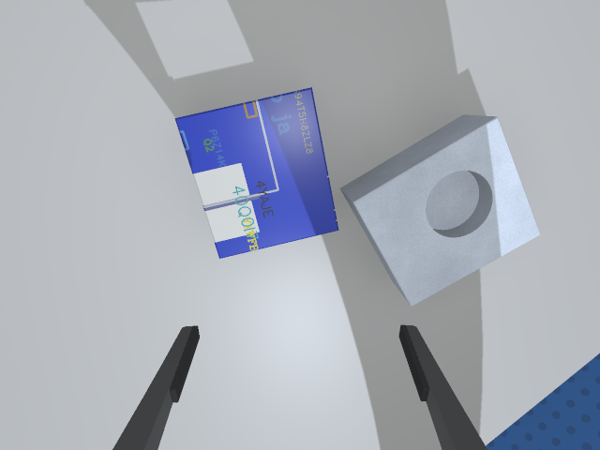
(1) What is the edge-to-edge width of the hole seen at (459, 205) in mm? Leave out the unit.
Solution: 33
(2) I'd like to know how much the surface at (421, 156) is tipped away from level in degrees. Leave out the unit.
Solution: 89
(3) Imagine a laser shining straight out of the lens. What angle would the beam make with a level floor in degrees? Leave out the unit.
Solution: 71
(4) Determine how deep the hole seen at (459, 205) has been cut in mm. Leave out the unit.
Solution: 11
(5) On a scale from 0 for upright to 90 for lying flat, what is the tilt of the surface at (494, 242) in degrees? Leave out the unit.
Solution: 90
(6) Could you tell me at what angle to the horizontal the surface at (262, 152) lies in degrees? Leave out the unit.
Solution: 0
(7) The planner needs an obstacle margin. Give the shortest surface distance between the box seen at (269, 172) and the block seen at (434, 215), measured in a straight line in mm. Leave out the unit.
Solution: 8
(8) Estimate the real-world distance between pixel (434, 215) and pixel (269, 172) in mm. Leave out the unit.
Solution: 88
